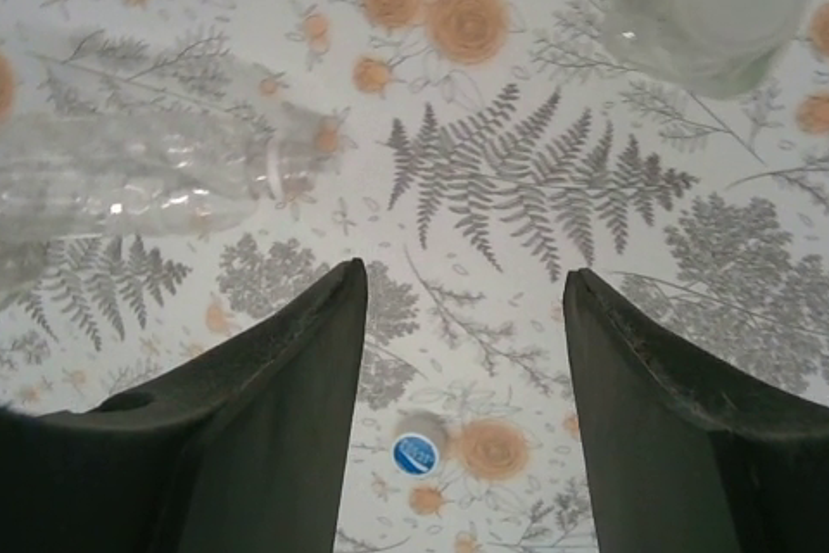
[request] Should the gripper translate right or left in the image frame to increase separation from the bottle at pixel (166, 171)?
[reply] right
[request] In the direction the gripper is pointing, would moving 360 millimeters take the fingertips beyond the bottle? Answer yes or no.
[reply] yes
